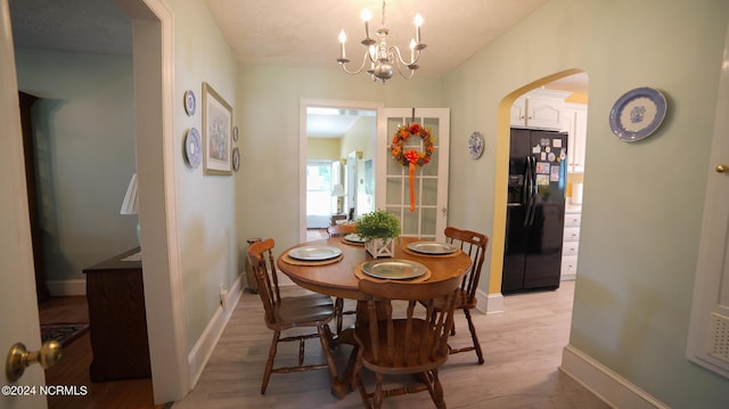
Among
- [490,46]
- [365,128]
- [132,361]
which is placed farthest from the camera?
[365,128]

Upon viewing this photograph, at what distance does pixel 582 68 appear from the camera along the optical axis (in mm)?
1813

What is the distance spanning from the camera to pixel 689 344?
132cm

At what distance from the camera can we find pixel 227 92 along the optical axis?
267cm

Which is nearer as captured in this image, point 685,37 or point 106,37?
point 685,37

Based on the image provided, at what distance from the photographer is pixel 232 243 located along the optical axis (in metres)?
2.97

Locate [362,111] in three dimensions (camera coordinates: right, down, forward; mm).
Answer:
(-20, -1107, 3416)

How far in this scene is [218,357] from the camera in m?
2.03

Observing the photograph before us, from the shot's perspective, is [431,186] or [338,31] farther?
[431,186]

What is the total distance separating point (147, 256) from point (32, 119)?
265 cm

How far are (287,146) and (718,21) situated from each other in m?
3.17

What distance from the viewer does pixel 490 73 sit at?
8.74 ft

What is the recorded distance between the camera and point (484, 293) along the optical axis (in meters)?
2.79

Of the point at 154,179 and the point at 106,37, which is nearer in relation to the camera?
the point at 154,179

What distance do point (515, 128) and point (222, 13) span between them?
2.86 m

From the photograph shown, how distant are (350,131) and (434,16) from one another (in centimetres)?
498

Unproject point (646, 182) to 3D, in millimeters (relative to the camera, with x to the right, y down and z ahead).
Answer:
(1455, -112, 1487)

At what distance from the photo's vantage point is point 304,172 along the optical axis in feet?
11.0

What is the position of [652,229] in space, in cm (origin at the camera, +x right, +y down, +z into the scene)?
(146, 13, 146)

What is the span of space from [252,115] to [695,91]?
338 centimetres

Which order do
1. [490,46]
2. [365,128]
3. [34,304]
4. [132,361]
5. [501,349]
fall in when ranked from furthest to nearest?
[365,128], [490,46], [501,349], [132,361], [34,304]

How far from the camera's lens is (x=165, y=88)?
146 cm

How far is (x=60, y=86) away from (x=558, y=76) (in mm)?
4395
